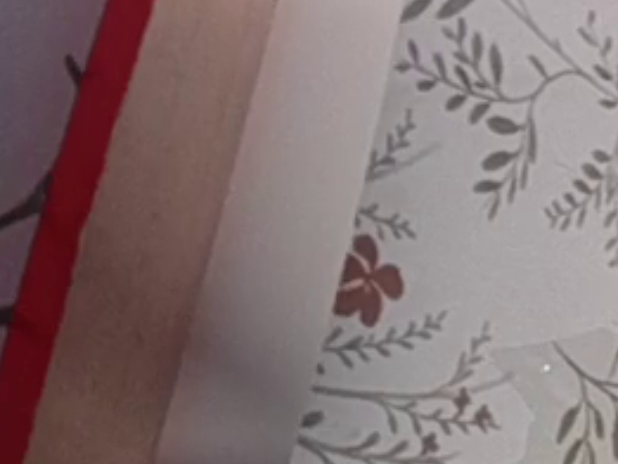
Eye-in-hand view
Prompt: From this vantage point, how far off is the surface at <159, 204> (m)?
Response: 0.10 m from the camera.

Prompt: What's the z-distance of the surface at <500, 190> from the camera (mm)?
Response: Depth: 146 mm.

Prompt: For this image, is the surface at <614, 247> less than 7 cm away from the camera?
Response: No

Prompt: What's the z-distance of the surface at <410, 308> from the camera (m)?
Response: 0.13 m.

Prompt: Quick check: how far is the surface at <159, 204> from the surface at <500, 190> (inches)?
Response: I'd say 3 in.

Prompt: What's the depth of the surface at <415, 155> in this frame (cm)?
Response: The surface at <415, 155> sits about 13 cm away.

